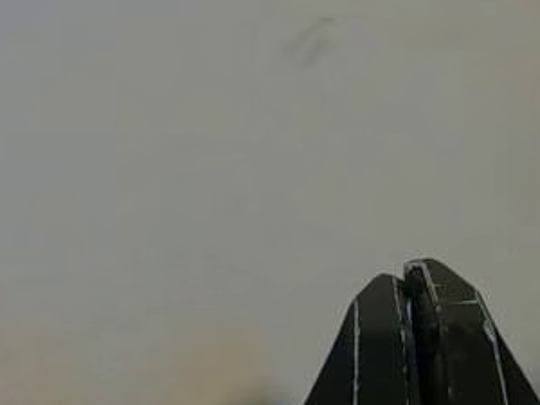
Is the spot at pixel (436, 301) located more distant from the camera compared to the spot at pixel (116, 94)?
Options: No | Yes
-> No
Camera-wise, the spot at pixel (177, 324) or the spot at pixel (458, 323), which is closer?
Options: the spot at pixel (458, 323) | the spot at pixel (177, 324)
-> the spot at pixel (458, 323)
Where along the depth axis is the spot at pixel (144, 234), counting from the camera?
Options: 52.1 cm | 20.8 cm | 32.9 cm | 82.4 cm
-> 20.8 cm
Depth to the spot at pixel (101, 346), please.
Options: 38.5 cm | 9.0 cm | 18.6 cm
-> 18.6 cm
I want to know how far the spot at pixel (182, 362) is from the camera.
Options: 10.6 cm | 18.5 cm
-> 18.5 cm
